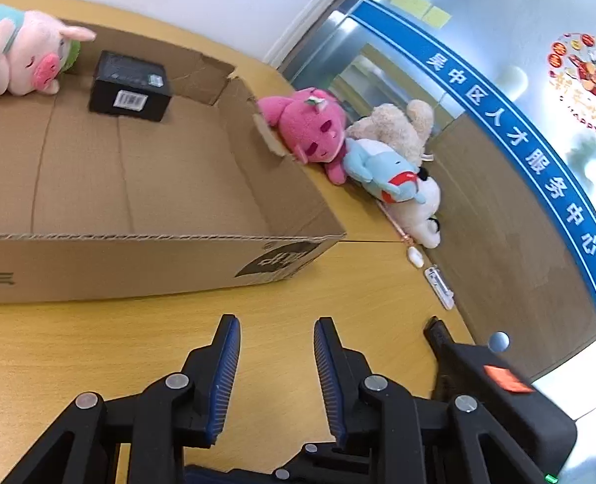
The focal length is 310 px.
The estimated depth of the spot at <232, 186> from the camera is 14.4 inches.
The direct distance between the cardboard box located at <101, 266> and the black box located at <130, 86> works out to 9.5 inches.
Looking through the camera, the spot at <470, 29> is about 23.9 inches away.
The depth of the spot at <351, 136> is 28.9 inches.
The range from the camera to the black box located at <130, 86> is 10.8 inches.
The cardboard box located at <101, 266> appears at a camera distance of 5.8 inches.
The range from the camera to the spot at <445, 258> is 28.5 inches.
